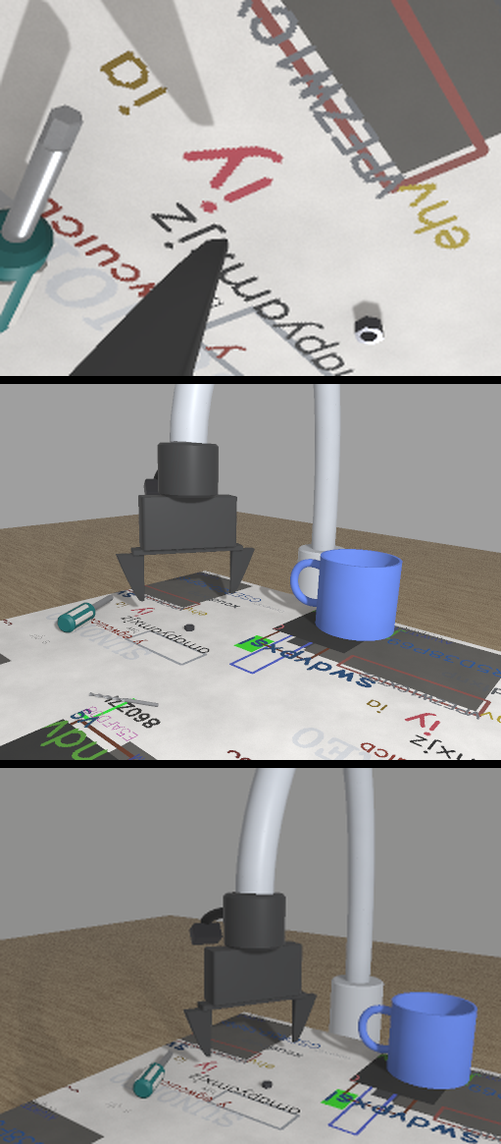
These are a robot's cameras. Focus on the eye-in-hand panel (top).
What's the depth of the screwdriver near column 11, row 243 in this frame in centimetres? Roughly is fine. Answer in a sentence.
The screwdriver near column 11, row 243 sits 18 centimeters from the camera.
Distance of the point at column 469, row 270 from the lens in centimetres? Roughly is fine. Answer in a sentence.
The range from the camera to the point at column 469, row 270 is 18 centimeters.
How far would I have to move to get from the screwdriver near column 11, row 243 to the nut near column 369, row 331 in a straight line in centimetres? Roughly is fine. Answer in a sentence.
In the real scene, the screwdriver near column 11, row 243 and the nut near column 369, row 331 are separated by 12 centimeters, point to point.
Is the point at column 219, row 227 nearer to the camera than the point at column 72, row 101, or the other way round? Answer in a sentence.
Between the point at column 72, row 101 and the point at column 219, row 227, the one closer to the camera is the point at column 72, row 101.
Could you work out the distance between the point at column 219, row 227 and the point at column 469, row 270 in centimetres? Roughly is fine. Reply in plain English.
Straight-line distance, the point at column 219, row 227 to the point at column 469, row 270: 9 centimeters.
What's the length of the vector from the point at column 72, row 101 to the point at column 235, row 336 in centimetres? Roughly is fine. Answer in a sentence.
A straight line from the point at column 72, row 101 to the point at column 235, row 336 would be 11 centimeters long.
From where the camera sits, does the nut near column 369, row 331 lie nearer than the point at column 469, row 60? (yes/no)
No
